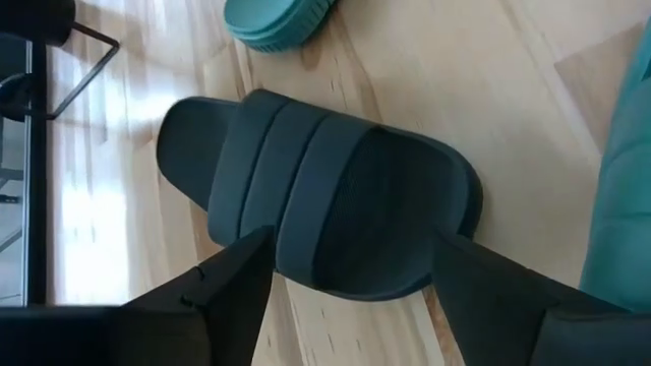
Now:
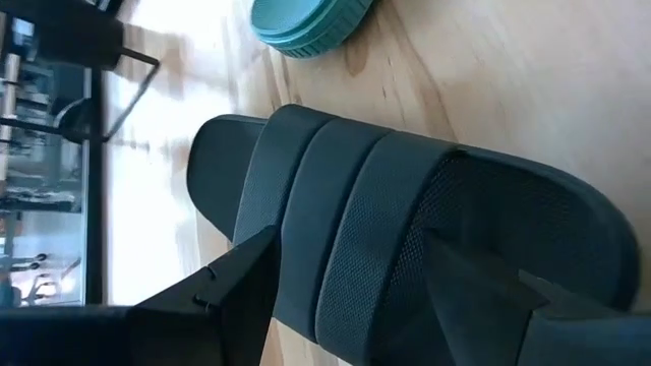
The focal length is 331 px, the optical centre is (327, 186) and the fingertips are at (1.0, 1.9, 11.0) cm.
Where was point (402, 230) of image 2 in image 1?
[337, 183]
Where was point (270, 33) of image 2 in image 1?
[240, 29]
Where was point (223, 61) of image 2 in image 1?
[188, 48]
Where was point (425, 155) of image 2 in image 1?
[356, 130]
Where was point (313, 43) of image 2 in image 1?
[277, 42]
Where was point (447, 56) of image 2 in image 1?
[379, 62]
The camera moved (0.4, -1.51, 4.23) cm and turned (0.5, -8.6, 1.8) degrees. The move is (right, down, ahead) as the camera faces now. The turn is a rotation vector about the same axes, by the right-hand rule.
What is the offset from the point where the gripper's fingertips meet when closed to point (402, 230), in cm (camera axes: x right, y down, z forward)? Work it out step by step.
Match in image 1: (337, 183)
Lens distortion: small
Corrected for the turn = (337, 183) rotated by (-0.5, 8.6, -1.8) degrees = (387, 185)
Disparity in y = 185 - 230 = -45 px
Pixels from centre = 185 - 186 = -1 px
Depth = (focal length * move down - pixels from centre * move ahead) / disparity = (331 * (-1.51) - (-1) * 4.23) / (-45) = (-499.81 - (-4.23)) / (-45) = -495.58 / (-45) = 11.0 cm
Right of the camera = (x - centre x) * depth / focal length = (402 - 327) * 11.0 / 331 = 2.5 cm
Down from the camera = (y - centre y) * depth / focal length = (230 - 186) * 11.0 / 331 = 1.5 cm
From the fingertips = (right, down, depth) - fingertips = (2.5, 1.5, 11.0) - (1.0, 1.9, 11.0) = (1.5, -0.4, 0.0) cm
Between the fingers? yes
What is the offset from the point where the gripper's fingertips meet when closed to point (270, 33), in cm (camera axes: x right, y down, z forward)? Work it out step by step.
Match in image 1: (240, 29)
Lens distortion: small
Corrected for the turn = (240, 29) rotated by (-0.5, 8.6, -1.8) degrees = (287, 39)
Disparity in x = 287 - 270 = 17 px
Pixels from centre = 287 - 327 = -40 px
Depth = (focal length * move right - pixels from centre * move ahead) / disparity = (331 * 0.4 - (-40) * 4.23) / 17 = (132.4 - (-169.2)) / 17 = 301.6 / 17 = 17.7 cm
Right of the camera = (x - centre x) * depth / focal length = (270 - 327) * 17.7 / 331 = -3.0 cm
Down from the camera = (y - centre y) * depth / focal length = (33 - 186) * 17.7 / 331 = -8.2 cm
From the fingertips = (right, down, depth) - fingertips = (-3.0, -8.2, 17.7) - (1.0, 1.9, 11.0) = (-4.0, -10.1, 6.7) cm
Between the fingers? no
